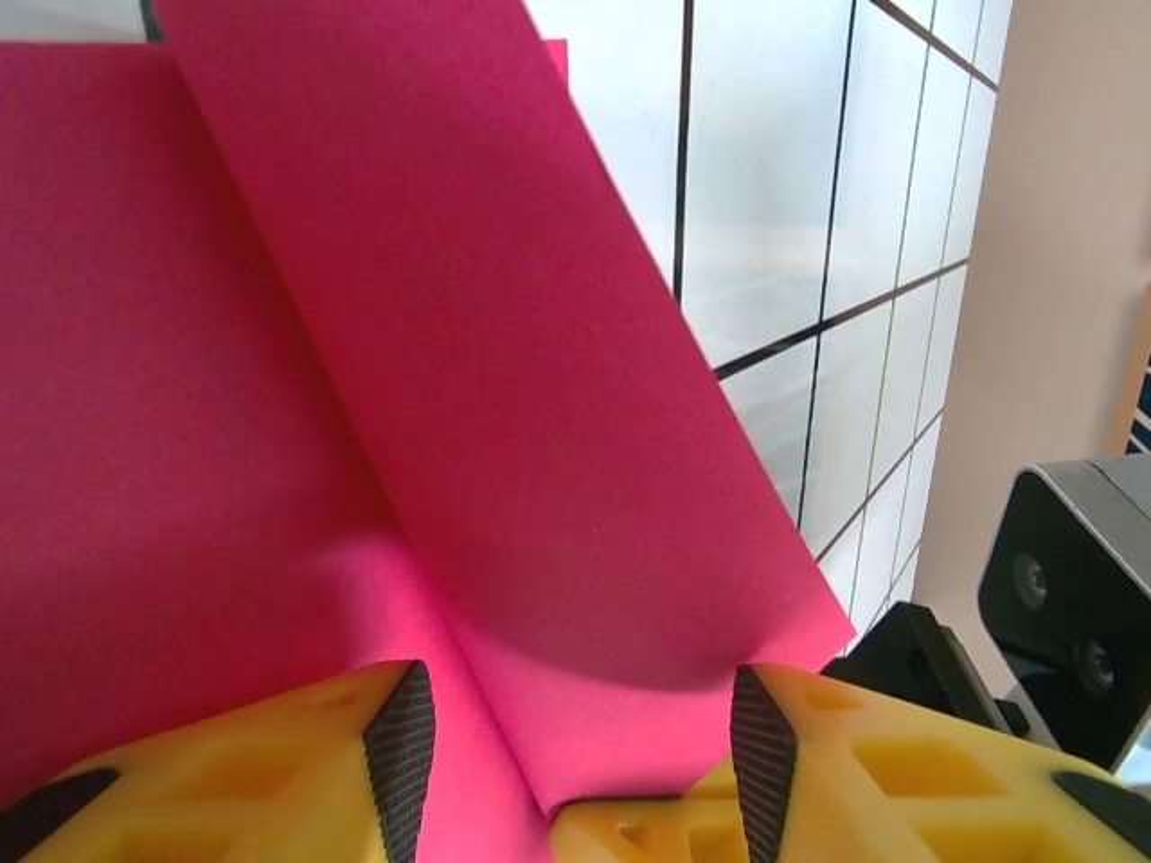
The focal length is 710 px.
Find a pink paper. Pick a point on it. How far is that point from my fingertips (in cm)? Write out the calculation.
Where the fingertips would meet: at (582, 694), depth ≈ 9.4 cm
Pink paper: at (594, 516), depth ≈ 9.3 cm
Forward = object depth - fingertip depth = 9.3 - 9.4 = -0.1 cm
Right of the fingertips ≈ 0.1 cm
Down from the fingertips ≈ -2.4 cm
Total distance = √(forward² + right² + down²) = √((-0.1)² + 0.1² + (-2.4)²) = 2.4 cm
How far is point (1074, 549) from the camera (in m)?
0.12
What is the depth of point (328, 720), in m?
0.07
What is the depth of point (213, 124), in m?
0.07
